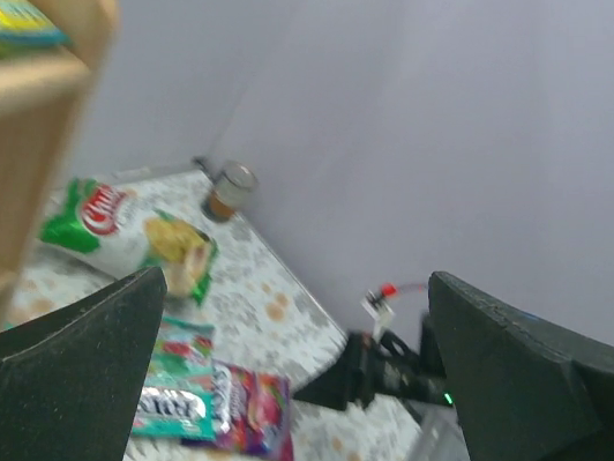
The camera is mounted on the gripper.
The real-world distance between point 577,454 and point 260,93 is approximately 95 cm.
Point 577,454 appears at a camera distance of 7 cm.
Seen from the camera, point 200,1 lies at a depth of 68 cm.
The distance between the camera and point 161,393 comes out to 59 cm.
Point 559,352 appears at a camera distance of 8 cm.
